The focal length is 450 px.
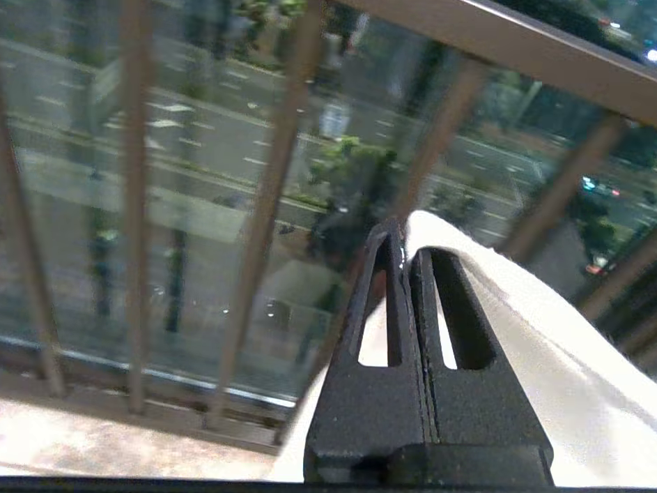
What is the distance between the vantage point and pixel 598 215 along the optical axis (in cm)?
47.3

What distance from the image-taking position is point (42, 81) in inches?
18.58

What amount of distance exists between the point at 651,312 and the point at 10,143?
79.5 cm

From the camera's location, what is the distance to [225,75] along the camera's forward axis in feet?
1.44

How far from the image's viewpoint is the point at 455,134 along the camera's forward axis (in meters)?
0.44

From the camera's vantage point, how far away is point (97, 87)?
46.7cm

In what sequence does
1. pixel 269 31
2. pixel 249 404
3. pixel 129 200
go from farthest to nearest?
pixel 249 404
pixel 129 200
pixel 269 31

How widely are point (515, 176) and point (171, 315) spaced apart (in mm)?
521

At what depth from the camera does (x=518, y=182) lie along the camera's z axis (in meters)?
0.46

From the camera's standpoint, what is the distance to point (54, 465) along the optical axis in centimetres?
82.8

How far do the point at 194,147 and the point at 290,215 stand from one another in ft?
0.42

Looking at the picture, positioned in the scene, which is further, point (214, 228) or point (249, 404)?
point (249, 404)

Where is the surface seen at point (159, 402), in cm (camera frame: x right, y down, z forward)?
(-30.8, 28.7, 86.0)

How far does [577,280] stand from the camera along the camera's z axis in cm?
54.2

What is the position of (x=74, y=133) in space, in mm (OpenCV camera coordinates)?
(-270, -121, 511)

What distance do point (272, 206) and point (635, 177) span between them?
1.276 ft

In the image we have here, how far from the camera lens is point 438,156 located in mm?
455

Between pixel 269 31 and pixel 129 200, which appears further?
pixel 129 200

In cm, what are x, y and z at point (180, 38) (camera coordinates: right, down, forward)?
(-13.2, -18.7, 42.3)

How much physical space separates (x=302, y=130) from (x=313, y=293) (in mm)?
244

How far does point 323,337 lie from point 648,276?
1.450ft

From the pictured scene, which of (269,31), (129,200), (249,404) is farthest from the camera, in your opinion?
(249,404)
